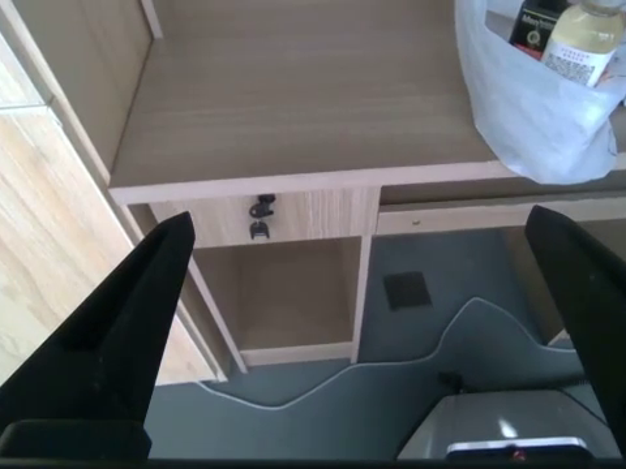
Question: Which is farther away in this picture, the point at (179, 65) or the point at (118, 115)?
Answer: the point at (179, 65)

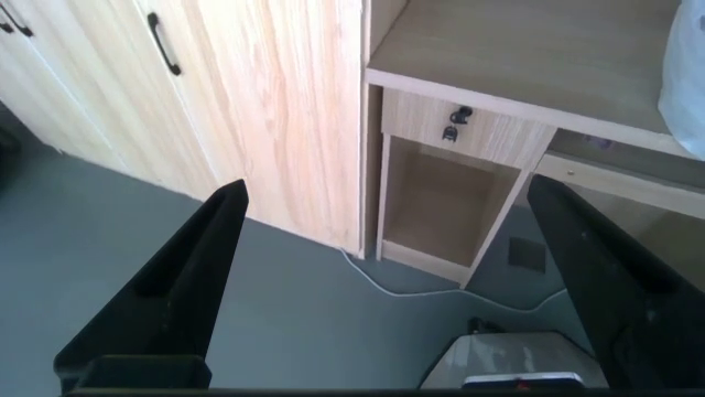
Question: Which is farther away in this picture, the point at (217, 129) or the point at (267, 275)?
Answer: the point at (267, 275)

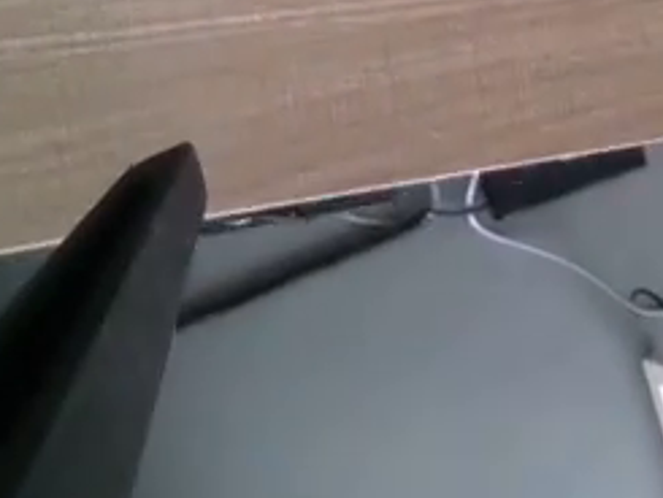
Question: Which is farther away in this picture, the point at (266, 236) or the point at (101, 17)?
Answer: the point at (266, 236)

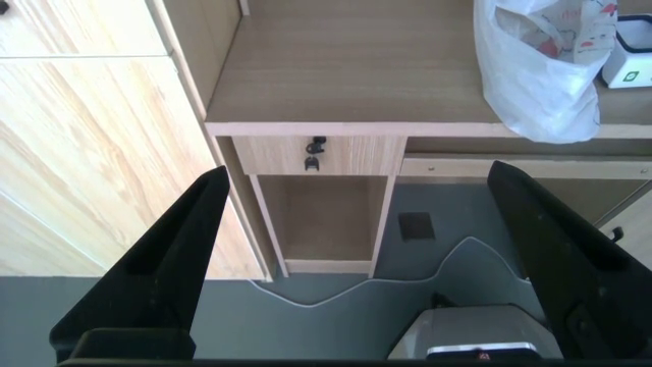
Question: Which is farther away in this picture, the point at (279, 309) or the point at (277, 197)?
Answer: the point at (279, 309)

